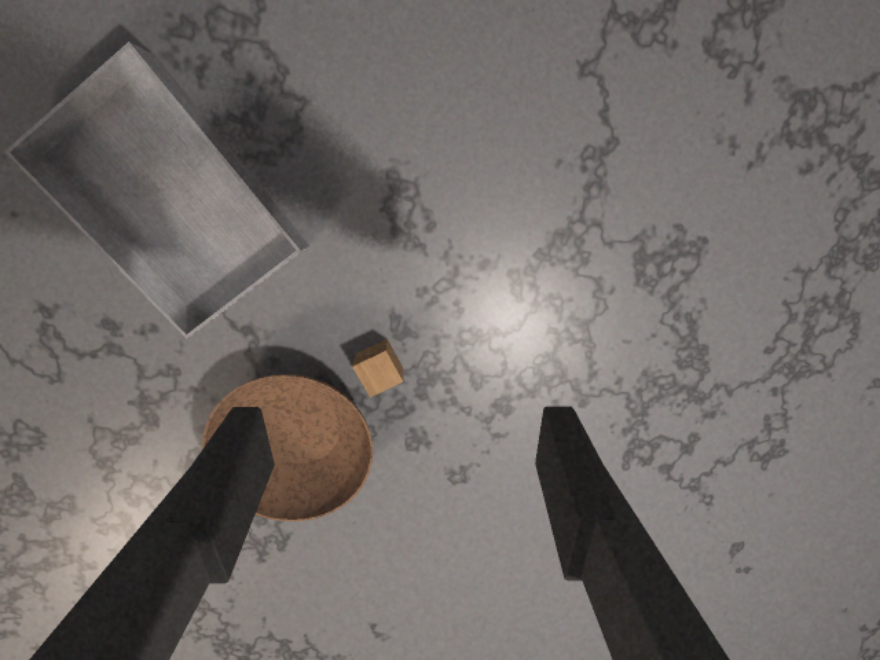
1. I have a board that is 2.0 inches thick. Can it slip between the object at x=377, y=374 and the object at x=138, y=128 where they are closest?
yes
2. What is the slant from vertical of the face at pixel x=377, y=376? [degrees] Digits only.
90
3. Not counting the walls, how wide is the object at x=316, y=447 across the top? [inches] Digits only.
3.9
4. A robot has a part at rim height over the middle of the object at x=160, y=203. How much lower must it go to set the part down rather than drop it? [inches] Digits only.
0.9
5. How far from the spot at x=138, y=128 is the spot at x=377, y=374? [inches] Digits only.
7.4
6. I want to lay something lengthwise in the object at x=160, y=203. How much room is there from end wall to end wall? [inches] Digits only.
4.7
